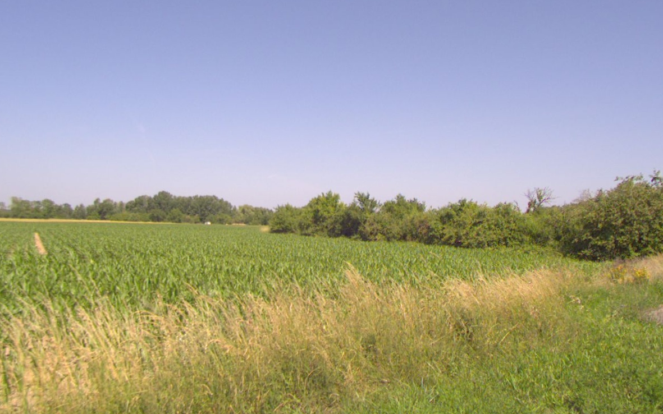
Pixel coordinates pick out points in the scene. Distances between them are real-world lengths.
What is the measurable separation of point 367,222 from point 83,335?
66867 mm

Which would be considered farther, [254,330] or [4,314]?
[254,330]

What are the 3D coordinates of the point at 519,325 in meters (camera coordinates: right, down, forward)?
(2.25, 1.37, 6.69)

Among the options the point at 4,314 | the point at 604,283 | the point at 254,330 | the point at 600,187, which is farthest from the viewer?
the point at 600,187

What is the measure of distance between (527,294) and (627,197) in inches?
1658

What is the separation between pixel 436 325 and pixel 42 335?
4.98m

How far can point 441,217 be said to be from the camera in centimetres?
6485

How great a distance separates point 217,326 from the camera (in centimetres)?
982

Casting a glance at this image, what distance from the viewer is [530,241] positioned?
53711 mm

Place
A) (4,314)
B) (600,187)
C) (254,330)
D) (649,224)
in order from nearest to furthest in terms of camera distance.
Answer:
(4,314), (254,330), (649,224), (600,187)

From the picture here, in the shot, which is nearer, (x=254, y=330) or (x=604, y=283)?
(x=254, y=330)

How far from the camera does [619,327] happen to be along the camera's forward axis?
7561mm

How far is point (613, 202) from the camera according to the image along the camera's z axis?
45.6 m

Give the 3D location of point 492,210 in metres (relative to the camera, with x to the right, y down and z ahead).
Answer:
(16.91, 0.38, 59.04)

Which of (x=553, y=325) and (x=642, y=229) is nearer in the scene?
(x=553, y=325)

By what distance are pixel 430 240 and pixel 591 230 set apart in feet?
66.2

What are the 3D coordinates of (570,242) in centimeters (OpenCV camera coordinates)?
(2147, 309, 5068)

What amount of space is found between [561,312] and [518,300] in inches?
42.9

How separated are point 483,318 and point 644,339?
76.7 inches

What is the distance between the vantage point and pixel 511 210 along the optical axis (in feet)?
186

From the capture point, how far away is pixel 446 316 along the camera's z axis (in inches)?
269

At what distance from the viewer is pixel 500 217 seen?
2219 inches

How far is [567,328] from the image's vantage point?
22.9 ft
